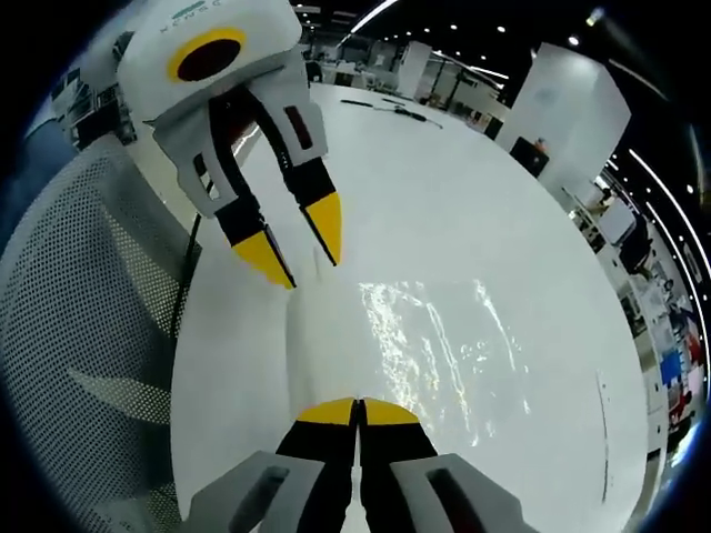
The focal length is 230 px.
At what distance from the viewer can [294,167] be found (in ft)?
0.376

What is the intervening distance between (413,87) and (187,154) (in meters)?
5.447

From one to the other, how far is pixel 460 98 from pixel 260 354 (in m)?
5.689

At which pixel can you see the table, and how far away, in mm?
[467,201], 399 mm

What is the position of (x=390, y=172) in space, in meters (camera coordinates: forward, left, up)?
(0.382, -0.060, 0.197)

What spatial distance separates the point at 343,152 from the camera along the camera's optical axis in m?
0.392

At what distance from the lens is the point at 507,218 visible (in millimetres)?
418

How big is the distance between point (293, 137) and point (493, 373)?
263mm

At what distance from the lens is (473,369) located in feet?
0.653

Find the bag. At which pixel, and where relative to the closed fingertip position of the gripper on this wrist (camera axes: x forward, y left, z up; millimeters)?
(443, 344), offset (80, -72, -3)

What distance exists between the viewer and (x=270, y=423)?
138mm

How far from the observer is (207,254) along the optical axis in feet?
0.667

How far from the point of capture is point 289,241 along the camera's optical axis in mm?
237

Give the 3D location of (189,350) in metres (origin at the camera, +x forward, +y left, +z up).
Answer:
(0.149, 0.135, -0.054)

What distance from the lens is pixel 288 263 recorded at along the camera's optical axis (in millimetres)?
220

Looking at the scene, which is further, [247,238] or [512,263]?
[512,263]

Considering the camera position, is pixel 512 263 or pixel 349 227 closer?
pixel 349 227

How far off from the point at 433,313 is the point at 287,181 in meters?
0.181

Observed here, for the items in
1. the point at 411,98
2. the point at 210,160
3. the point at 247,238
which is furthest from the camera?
the point at 411,98
